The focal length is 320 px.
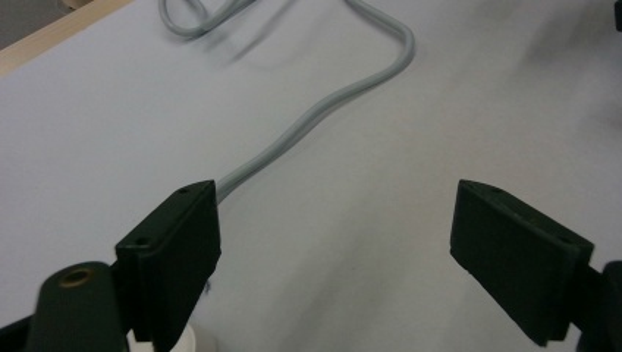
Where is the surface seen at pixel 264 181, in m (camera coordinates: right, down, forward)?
(-0.031, 0.003, 0.210)

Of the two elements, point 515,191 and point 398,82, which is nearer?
point 515,191

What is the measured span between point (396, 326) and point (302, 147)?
4.94 inches

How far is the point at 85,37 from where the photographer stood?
0.324 m

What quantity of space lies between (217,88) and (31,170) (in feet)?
0.483

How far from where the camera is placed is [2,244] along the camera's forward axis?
19.7 centimetres

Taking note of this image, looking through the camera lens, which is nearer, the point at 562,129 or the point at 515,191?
the point at 515,191

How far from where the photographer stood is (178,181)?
21.5 centimetres

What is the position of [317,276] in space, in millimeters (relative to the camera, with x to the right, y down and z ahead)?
(3, 55, 174)

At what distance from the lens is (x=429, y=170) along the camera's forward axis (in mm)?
206

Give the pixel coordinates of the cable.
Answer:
(323,110)

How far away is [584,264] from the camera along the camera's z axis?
63mm

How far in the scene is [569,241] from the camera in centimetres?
6.5

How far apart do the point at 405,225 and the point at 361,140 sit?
0.069 metres

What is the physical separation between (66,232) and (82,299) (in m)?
0.183

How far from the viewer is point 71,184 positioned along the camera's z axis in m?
0.220

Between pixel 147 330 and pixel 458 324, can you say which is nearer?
pixel 147 330

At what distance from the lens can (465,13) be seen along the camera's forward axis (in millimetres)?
301
